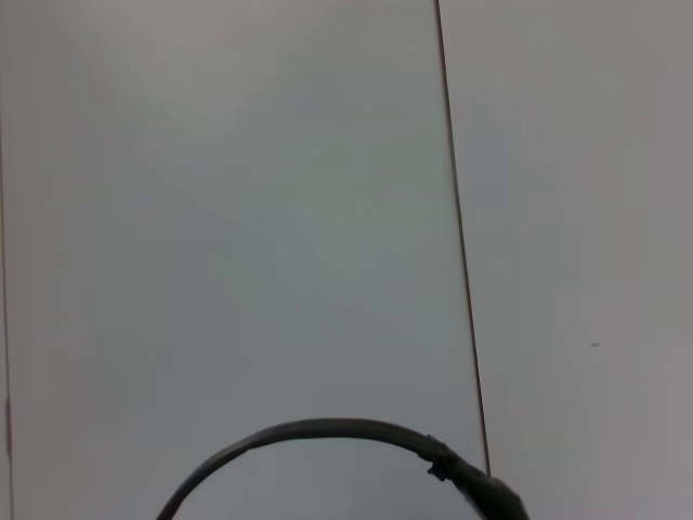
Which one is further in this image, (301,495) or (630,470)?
(301,495)

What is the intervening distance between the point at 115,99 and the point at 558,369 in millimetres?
390

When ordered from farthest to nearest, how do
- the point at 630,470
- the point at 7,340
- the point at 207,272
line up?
the point at 7,340 → the point at 207,272 → the point at 630,470

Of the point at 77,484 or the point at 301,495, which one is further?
the point at 77,484

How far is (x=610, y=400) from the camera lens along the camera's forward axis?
15.70 inches

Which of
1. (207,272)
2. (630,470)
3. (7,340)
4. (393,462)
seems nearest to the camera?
(630,470)

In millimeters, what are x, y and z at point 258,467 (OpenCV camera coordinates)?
(-68, 147, 470)

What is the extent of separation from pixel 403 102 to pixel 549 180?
0.112m

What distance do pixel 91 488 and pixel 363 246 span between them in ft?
0.945

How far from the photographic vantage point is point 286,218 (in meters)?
0.473

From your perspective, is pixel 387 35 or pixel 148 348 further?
pixel 148 348

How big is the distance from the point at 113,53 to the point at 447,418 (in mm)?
383

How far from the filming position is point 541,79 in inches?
16.61

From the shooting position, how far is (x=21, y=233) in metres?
0.550

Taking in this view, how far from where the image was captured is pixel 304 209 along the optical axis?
469 millimetres

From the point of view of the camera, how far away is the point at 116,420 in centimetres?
51.1

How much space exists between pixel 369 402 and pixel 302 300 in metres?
0.085

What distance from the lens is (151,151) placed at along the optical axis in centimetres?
51.3

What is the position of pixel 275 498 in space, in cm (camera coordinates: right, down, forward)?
(-5.5, 16.7, 46.4)

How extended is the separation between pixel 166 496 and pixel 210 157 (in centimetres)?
25.6

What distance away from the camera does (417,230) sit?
0.442 metres

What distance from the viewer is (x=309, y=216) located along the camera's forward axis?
0.468 metres

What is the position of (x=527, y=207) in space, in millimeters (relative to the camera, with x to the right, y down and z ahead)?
(111, -35, 420)
